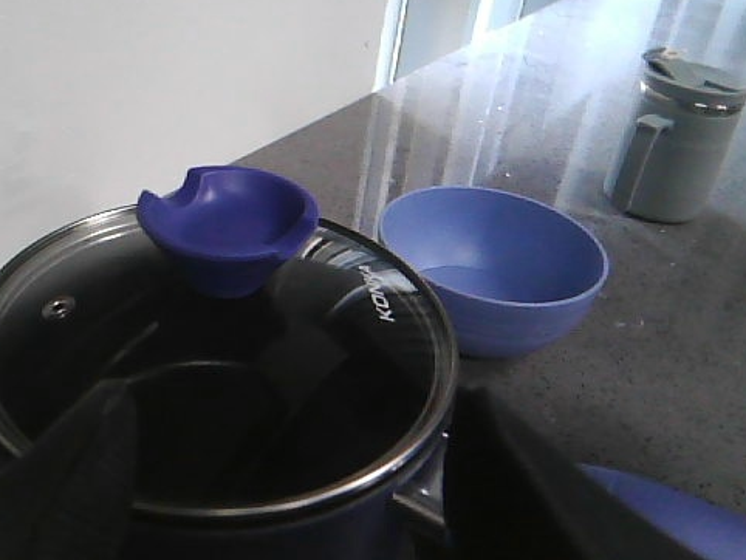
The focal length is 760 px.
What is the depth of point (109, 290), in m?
0.275
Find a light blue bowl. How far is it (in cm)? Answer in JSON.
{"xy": [516, 269], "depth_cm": 56.2}
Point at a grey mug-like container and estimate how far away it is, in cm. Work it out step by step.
Pixel: (677, 138)
Opposite edges: (645, 217), (699, 66)
Apparent span = sqrt((699 - 645)**2 + (217 - 66)**2) = 160 px
Real span ~ 13.9 cm
Depth = focal length * real span / apparent span = 760 * 13.9 / 160 = 66.0 cm
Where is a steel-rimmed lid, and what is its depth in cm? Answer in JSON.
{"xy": [288, 396], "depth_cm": 24.0}
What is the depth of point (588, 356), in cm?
50.7
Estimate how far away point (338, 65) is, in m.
0.813
